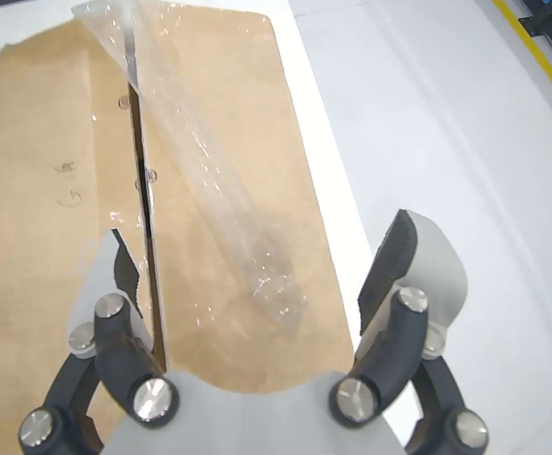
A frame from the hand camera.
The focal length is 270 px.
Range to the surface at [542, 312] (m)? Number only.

1.095

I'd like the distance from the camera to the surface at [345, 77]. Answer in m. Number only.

1.170

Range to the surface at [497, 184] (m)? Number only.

1.190

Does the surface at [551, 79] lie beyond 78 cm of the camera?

Yes

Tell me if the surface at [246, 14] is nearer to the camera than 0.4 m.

Yes

